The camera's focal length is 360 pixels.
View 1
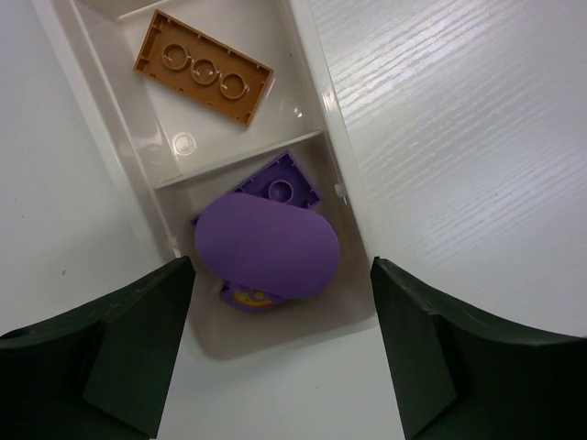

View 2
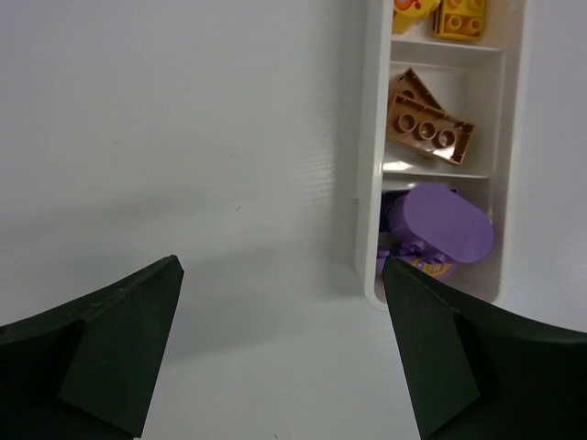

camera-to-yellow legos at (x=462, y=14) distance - 26 centimetres
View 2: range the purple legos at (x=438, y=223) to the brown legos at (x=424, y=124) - 8 centimetres
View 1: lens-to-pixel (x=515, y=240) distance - 22 centimetres
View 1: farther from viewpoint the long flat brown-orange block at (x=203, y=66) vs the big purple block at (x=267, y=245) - the long flat brown-orange block
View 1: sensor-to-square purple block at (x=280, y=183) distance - 19 centimetres
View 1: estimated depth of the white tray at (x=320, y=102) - 14 centimetres
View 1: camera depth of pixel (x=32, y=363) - 6 centimetres
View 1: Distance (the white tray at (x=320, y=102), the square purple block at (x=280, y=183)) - 6 centimetres
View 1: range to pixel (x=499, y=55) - 19 centimetres
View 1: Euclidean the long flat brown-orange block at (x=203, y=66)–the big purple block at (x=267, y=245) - 10 centimetres
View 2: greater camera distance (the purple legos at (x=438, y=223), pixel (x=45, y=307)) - pixel (x=45, y=307)
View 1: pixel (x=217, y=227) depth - 15 centimetres
